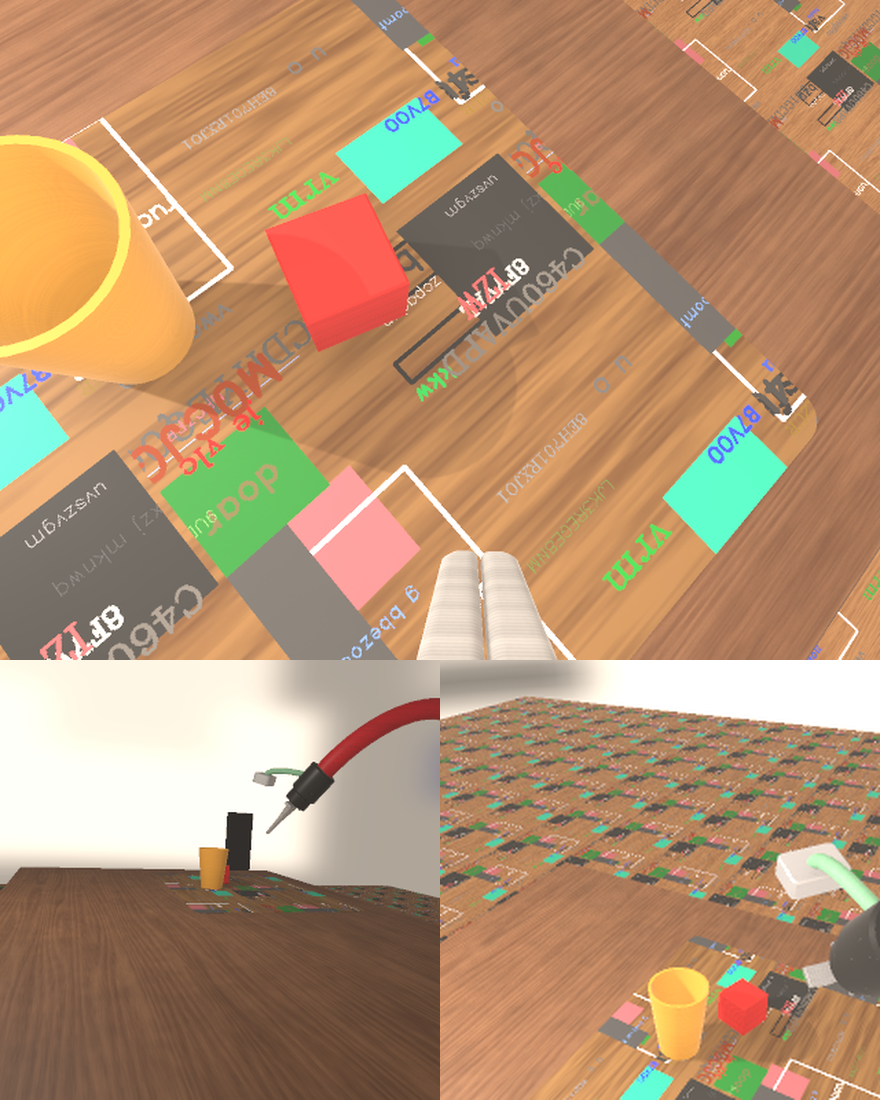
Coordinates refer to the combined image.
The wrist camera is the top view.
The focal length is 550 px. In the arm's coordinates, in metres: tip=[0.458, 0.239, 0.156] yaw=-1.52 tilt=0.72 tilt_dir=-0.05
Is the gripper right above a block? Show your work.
Block: pixel (341, 271)
Going straight down, the gripper lands at: (427, 523)
Offset right in the picture: about -0.038 m
Offset up in the picture: about 0.092 m
Picture right, in the arm's axes = (cos(yaw), sin(yaw)) = (cos(-1.52), sin(-1.52)) = (0.051, -0.999)
Picture up, in the arm's axes = (-sin(yaw), cos(yaw)) = (0.999, 0.051)
Move = offset right * picture right + offset up * picture up = -0.038 * (0.051, -0.999) + 0.092 * (0.999, 0.051) = (0.090, 0.043) m
New position = tip + move = (0.458, 0.239) + (0.090, 0.043) = (0.548, 0.282) m
Distance to move = sqrt(0.090^2 + 0.043^2) = 0.100 m
Lined up (within 0.02 m)? 0.100 >= 0.02, so no
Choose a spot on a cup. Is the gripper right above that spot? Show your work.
Cup: pixel (72, 264)
Going straight down, the gripper lands at: (427, 523)
Offset right in the picture: about -0.143 m
Offset up in the picture: about 0.094 m
Picture right, in the arm's axes = (cos(yaw), sin(yaw)) = (cos(-1.52), sin(-1.52)) = (0.051, -0.999)
Picture up, in the arm's axes = (-sin(yaw), cos(yaw)) = (0.999, 0.051)
Move = offset right * picture right + offset up * picture up = -0.143 * (0.051, -0.999) + 0.094 * (0.999, 0.051) = (0.087, 0.148) m
New position = tip + move = (0.458, 0.239) + (0.087, 0.148) = (0.545, 0.387) m
Distance to move = sqrt(0.087^2 + 0.148^2) = 0.172 m
Lined up (within 0.02 m)? 0.172 >= 0.02, so no
